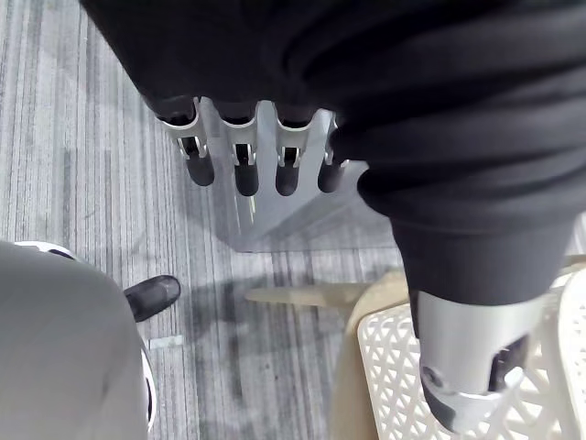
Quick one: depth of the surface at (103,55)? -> 23.8 inches
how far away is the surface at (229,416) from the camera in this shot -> 21.8 inches
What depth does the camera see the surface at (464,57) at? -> 1.6 inches
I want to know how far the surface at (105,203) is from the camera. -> 21.7 inches
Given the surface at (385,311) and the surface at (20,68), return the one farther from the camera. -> the surface at (20,68)
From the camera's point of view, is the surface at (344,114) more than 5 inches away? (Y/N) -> N
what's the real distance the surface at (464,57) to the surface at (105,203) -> 25.9 inches
